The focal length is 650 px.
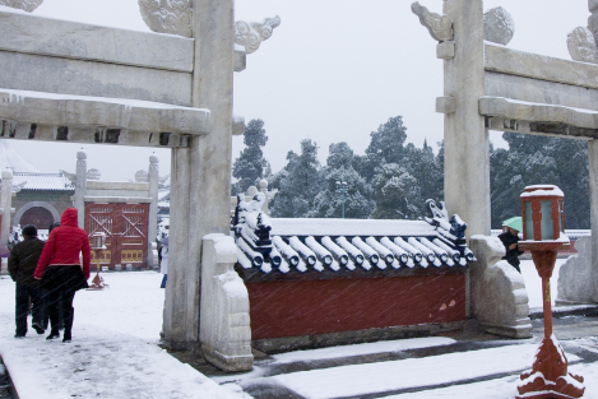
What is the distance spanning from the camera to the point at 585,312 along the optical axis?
29.8 ft

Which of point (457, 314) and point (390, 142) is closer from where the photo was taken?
point (457, 314)

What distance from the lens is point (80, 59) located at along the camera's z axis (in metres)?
6.40

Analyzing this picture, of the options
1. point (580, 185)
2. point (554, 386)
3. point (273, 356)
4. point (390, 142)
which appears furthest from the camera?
point (390, 142)

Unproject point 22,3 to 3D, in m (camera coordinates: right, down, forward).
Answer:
(-2.54, -1.84, 6.28)

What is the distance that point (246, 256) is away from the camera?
6600 millimetres

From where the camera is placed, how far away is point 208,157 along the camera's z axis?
6.71 meters

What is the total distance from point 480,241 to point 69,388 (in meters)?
4.86

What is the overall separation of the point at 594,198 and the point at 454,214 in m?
2.73

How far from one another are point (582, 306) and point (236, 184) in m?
35.4

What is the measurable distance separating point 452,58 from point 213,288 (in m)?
4.21

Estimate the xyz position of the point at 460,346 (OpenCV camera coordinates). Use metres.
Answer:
(1.73, 1.54, 6.87)

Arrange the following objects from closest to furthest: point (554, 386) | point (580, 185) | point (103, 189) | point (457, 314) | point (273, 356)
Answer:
point (554, 386), point (273, 356), point (457, 314), point (103, 189), point (580, 185)

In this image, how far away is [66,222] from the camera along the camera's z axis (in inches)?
270

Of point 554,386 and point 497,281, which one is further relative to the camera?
point 497,281

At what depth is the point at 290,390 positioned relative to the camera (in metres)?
5.25

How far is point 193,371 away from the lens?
209 inches

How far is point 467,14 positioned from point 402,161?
2949 cm

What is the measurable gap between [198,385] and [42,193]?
23764mm

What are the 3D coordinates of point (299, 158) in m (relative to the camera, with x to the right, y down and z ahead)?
(0.13, -2.51, 39.50)

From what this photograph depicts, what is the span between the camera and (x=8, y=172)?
25.4 m

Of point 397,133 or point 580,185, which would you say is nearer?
point 580,185

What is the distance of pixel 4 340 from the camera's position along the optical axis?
7017 millimetres
